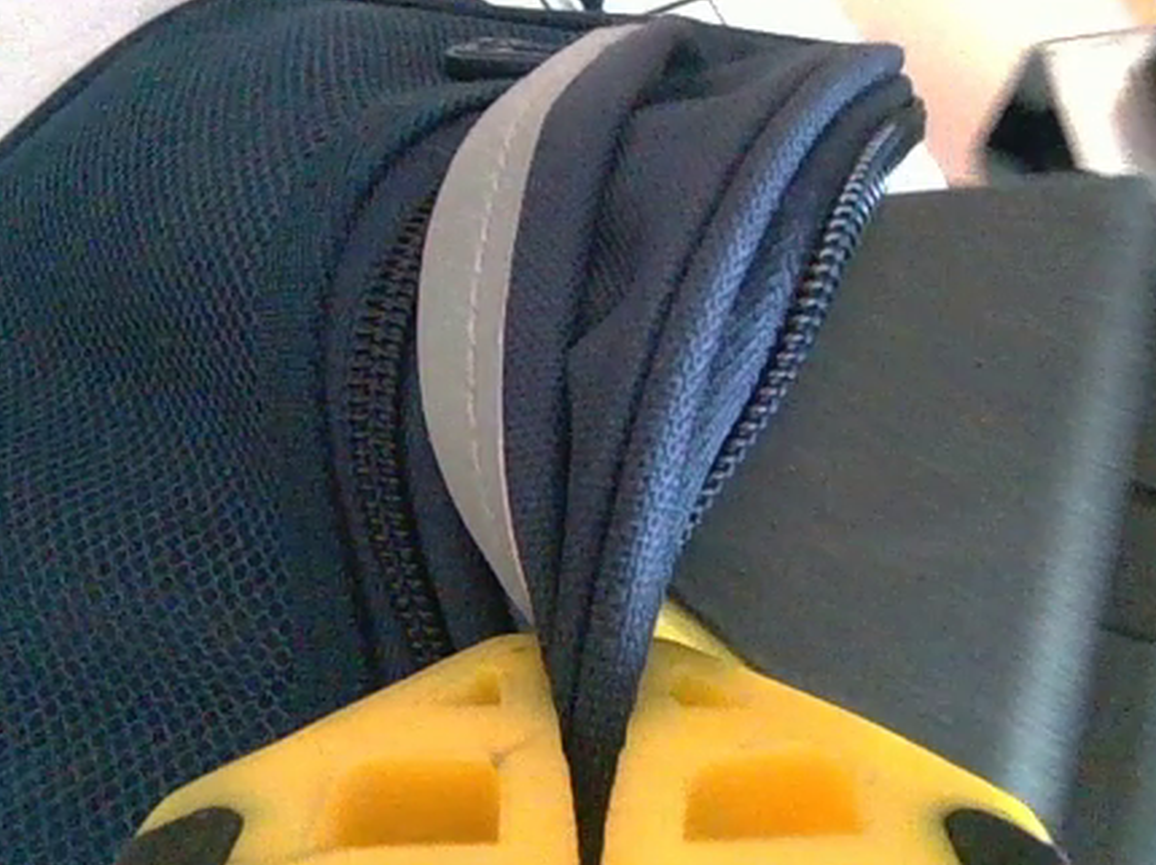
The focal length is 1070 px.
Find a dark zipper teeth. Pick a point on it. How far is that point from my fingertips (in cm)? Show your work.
Where the fingertips would meet: pixel (572, 696), depth ≈ 9.4 cm
Dark zipper teeth: pixel (391, 304), depth ≈ 11.2 cm
Ahead = object depth − fingertip depth = 11.2 − 9.4 = 1.8 cm
Right of the fingertips ≈ -1.9 cm
Down from the fingertips ≈ -3.5 cm
Distance = √(ahead² + right² + down²) = √(1.8² + (-1.9)² + (-3.5)²) = 4.4 cm
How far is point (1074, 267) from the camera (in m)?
0.090
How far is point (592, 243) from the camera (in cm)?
9.2
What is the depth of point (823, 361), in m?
0.091
